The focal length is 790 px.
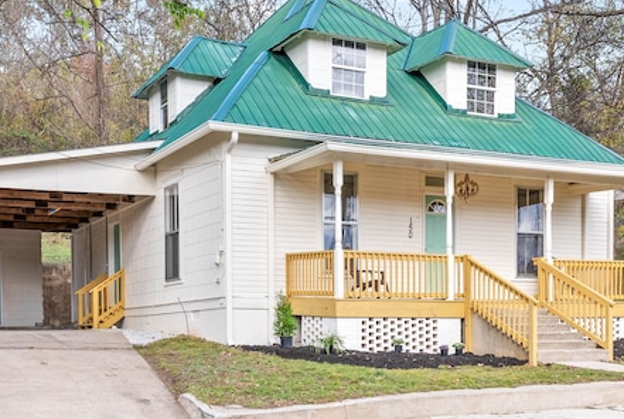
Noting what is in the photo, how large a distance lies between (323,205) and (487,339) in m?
3.74

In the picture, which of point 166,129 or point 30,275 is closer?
point 166,129

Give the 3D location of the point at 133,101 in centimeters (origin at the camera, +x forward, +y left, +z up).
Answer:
(3383, 763, 463)

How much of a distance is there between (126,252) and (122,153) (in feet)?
10.5

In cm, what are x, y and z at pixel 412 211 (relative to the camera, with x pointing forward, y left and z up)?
(1548, -196, -4)

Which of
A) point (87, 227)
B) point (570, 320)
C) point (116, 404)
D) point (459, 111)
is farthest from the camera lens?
point (87, 227)

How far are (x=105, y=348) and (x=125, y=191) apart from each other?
4101 millimetres

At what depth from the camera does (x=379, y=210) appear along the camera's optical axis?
1513 centimetres

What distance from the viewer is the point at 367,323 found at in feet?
43.5

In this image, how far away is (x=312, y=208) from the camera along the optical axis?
14435 millimetres

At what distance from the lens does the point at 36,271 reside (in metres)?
22.6

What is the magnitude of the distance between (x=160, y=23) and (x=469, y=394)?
23379 mm

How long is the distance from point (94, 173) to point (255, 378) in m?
7.06

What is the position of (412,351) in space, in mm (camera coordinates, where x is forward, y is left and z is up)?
(13499, -1717, -2433)

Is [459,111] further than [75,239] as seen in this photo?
No

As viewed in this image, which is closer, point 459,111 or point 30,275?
point 459,111

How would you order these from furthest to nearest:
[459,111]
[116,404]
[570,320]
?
[459,111] > [570,320] > [116,404]

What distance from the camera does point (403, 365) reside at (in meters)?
11.4

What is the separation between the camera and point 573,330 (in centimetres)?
1338

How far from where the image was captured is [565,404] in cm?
1010

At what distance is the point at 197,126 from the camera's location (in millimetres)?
14360

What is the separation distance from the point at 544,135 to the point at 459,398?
8986 millimetres

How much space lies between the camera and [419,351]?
534 inches
